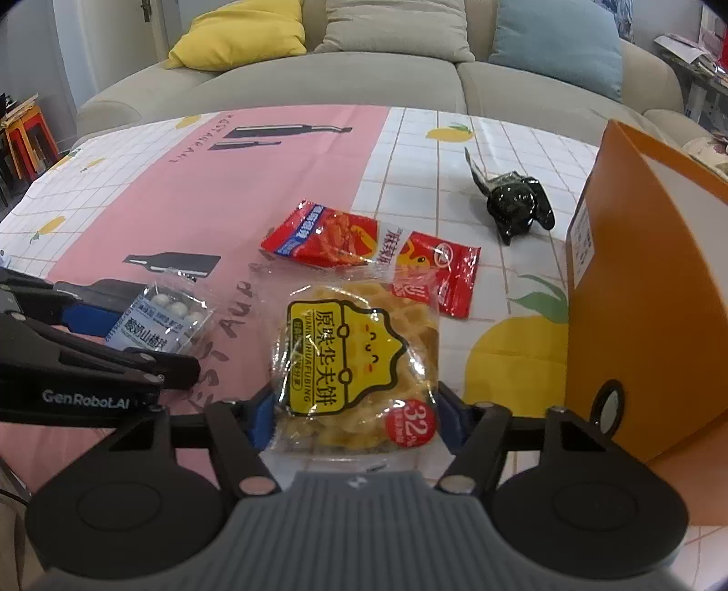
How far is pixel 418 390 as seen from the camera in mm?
122

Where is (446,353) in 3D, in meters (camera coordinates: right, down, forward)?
(0.048, 0.026, 0.184)

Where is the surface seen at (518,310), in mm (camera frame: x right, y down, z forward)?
(101, 2, 202)

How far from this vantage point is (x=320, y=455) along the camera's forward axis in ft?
0.409

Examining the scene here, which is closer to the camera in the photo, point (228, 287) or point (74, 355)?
point (74, 355)

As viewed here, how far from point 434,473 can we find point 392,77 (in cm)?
68.7

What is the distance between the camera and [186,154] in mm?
373

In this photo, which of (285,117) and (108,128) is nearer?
(285,117)

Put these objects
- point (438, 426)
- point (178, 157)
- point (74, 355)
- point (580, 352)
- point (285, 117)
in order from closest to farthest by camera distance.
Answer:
point (74, 355), point (438, 426), point (580, 352), point (178, 157), point (285, 117)

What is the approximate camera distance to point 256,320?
19.9cm

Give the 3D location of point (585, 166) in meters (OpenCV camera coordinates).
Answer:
(0.300, -0.187, 0.352)

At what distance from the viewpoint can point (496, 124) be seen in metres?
0.423

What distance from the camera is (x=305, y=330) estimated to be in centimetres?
13.7

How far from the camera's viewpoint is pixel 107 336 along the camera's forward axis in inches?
6.53

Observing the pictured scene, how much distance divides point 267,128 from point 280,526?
18.50 inches

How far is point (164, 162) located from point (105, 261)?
194 mm

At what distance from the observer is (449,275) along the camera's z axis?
213 millimetres

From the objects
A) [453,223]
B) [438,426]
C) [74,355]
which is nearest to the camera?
[74,355]

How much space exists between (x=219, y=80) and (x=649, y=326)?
0.943m

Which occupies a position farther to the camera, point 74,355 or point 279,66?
point 279,66

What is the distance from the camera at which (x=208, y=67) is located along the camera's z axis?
76.5cm

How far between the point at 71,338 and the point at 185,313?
89 mm

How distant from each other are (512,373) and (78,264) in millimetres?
370
